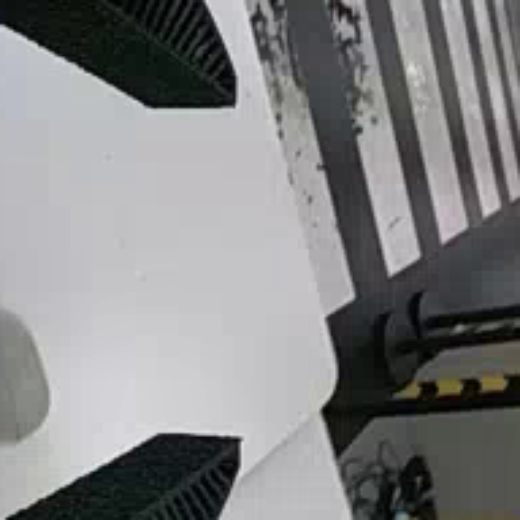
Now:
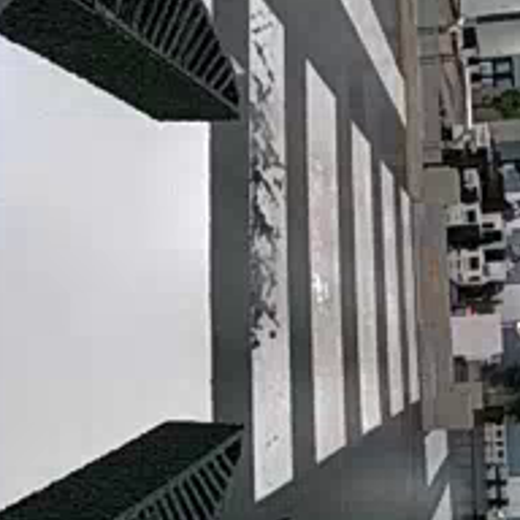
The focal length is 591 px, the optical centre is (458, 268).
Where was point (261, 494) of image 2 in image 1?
[393, 270]
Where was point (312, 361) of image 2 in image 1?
[420, 147]
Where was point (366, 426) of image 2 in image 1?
[487, 210]
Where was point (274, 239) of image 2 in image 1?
[356, 21]
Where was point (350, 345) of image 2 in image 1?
[457, 131]
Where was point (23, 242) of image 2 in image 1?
out of view
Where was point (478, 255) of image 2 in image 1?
out of view
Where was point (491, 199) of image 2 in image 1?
out of view
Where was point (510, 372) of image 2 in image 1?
out of view
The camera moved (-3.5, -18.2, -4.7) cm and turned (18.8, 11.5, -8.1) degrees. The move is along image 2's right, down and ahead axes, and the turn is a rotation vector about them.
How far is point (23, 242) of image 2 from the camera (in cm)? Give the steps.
In image 1: out of view, so can't triangulate
Depth by eye ≈ 40.3 cm
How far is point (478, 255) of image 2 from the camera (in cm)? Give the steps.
In image 1: out of view, so can't triangulate
Depth by eye ≈ 944.1 cm
